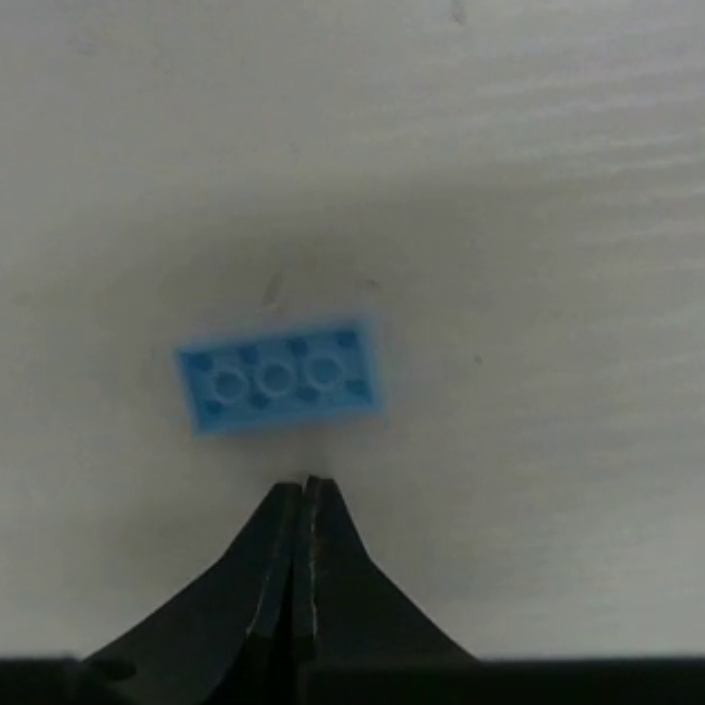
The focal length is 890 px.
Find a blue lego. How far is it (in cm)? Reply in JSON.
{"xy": [296, 374], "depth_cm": 14.5}
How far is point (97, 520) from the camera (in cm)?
16.0
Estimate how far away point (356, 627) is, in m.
0.085
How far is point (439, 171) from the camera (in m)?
0.131
